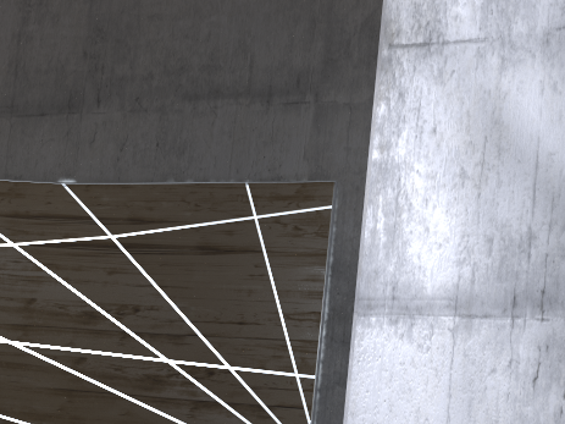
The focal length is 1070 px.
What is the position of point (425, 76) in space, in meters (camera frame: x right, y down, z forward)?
(0.18, -0.17, 1.46)

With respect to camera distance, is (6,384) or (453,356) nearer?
(453,356)

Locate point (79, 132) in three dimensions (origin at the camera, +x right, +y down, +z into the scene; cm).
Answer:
(-107, -42, 570)

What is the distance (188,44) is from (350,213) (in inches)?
50.6

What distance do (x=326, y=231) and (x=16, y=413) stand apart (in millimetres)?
1799

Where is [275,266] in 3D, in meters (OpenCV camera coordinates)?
(-0.03, 0.26, 5.11)

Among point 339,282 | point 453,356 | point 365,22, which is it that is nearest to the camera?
point 453,356

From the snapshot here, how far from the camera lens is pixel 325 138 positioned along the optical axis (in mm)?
5243

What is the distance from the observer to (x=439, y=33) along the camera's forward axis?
1.47 meters

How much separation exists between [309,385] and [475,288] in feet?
11.8

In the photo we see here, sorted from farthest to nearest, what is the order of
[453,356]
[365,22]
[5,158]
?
1. [5,158]
2. [365,22]
3. [453,356]

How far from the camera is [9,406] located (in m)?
5.27

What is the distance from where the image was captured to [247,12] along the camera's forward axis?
557cm

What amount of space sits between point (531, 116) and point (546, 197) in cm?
11

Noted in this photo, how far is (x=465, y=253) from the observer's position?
1.38 meters

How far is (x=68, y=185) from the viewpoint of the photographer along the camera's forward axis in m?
5.57

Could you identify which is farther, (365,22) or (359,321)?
(365,22)

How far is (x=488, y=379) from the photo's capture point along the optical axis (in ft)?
4.34

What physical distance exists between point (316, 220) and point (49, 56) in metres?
1.84

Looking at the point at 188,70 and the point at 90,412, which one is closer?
the point at 90,412

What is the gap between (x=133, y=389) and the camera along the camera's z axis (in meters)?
5.13

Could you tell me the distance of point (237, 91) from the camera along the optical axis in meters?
5.46

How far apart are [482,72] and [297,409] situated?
3.61 metres
